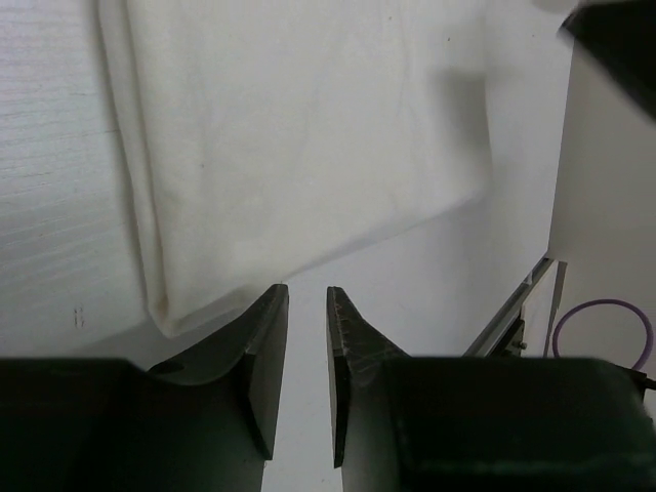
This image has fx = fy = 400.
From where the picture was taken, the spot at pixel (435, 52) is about 24.8 centimeters away.
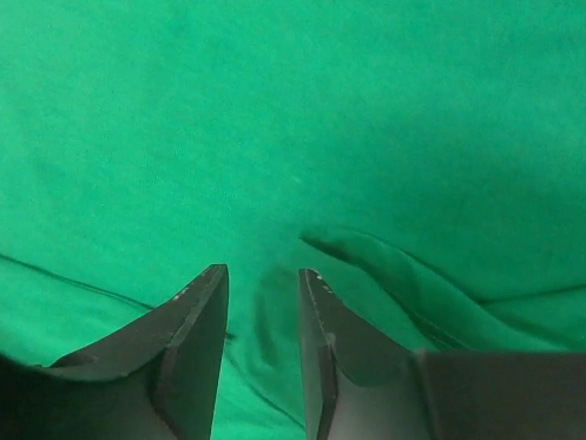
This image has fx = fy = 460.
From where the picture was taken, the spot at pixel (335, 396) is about 6.2 centimeters away.
